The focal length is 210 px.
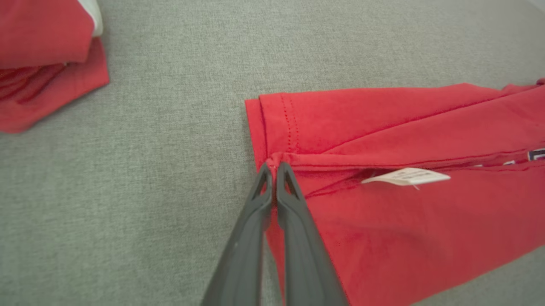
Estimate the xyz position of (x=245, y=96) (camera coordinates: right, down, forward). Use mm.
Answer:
(-15, -32, 133)

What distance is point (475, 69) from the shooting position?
187mm

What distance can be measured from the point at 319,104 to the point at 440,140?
0.283 ft

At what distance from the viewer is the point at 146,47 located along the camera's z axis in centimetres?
13.8

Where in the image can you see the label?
[407, 176]

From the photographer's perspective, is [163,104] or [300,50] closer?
[163,104]

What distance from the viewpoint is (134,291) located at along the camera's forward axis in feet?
0.31

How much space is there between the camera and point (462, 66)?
184 millimetres

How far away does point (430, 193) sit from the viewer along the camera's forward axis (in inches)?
4.76

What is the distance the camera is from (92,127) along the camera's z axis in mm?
112

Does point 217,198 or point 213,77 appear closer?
point 217,198

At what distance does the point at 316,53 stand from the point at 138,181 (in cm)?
14.6

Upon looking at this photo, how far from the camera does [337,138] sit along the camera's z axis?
124mm

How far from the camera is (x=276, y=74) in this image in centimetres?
14.3

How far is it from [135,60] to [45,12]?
0.155 feet

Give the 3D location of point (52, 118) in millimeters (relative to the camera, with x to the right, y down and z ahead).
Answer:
(-122, -16, 111)

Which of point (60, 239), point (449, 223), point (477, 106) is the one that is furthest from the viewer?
point (477, 106)

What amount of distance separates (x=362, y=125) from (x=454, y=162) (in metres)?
0.07
